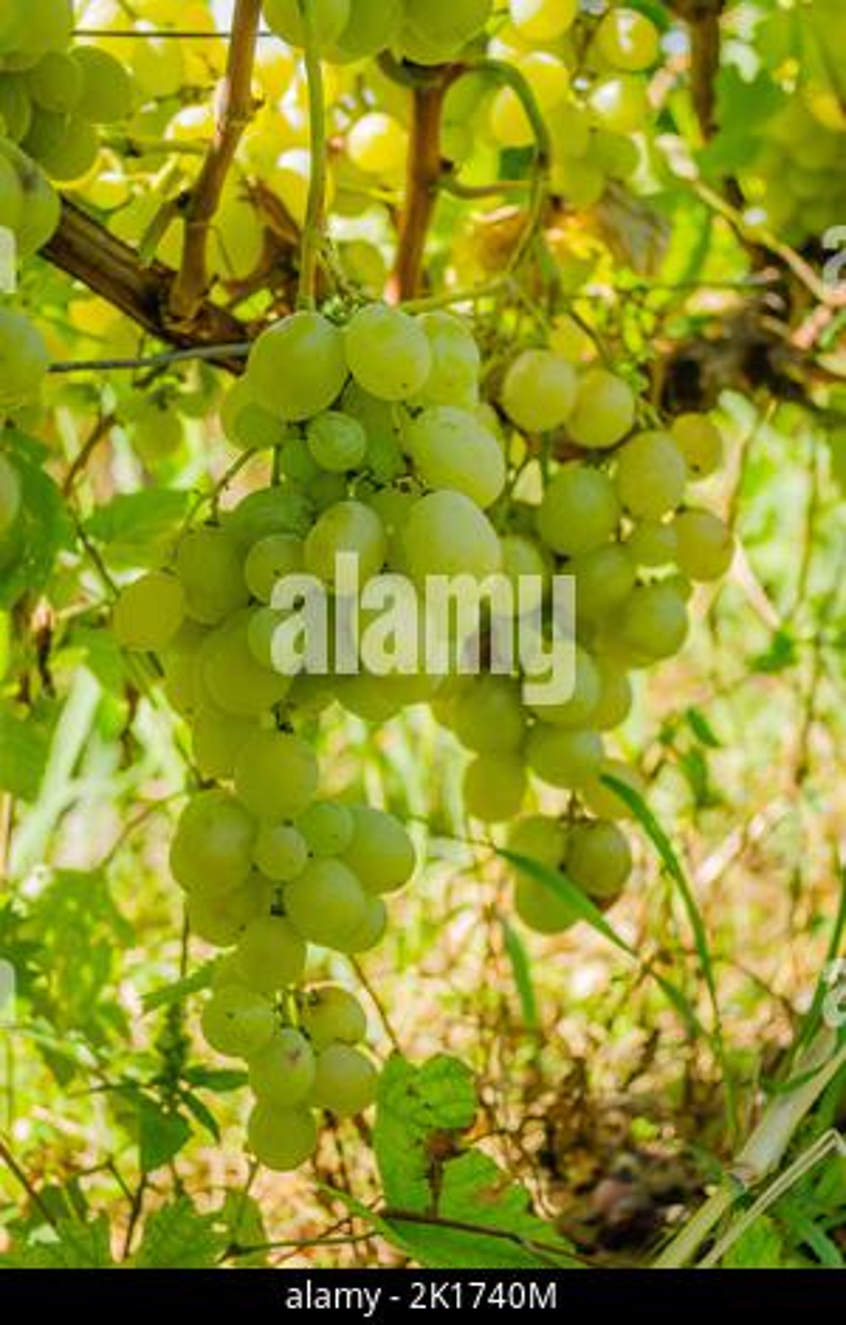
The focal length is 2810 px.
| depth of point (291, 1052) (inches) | 20 |
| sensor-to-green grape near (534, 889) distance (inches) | 26 |
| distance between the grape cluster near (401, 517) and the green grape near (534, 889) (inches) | 8 |
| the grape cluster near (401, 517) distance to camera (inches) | 19 |
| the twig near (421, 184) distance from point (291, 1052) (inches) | 9 |
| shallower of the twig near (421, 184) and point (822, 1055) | point (822, 1055) |
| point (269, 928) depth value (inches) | 20 |
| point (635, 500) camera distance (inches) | 25 |
